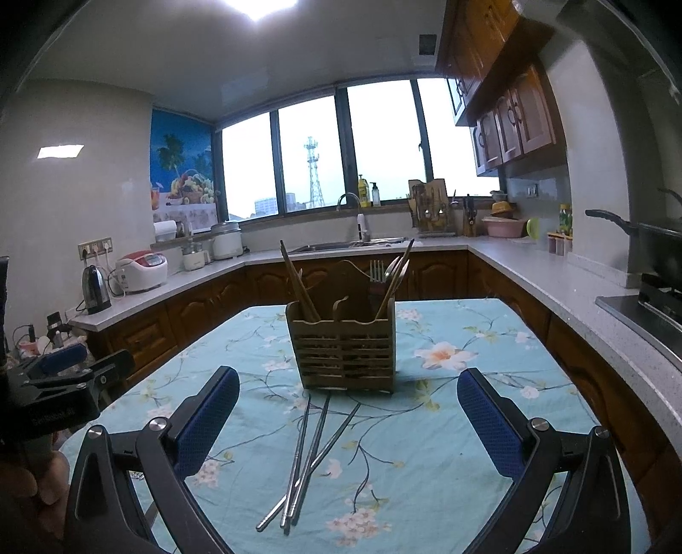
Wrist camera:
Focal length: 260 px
The segment joining the caddy at pixel [344, 350] and the point at [192, 329] has a length of 1.185 metres.
The actual distance between the point at [274, 458] and the point at [242, 492] is close to 0.062 metres.
A straight line from the point at [288, 161] to the point at [302, 240] would be 0.781 metres long.
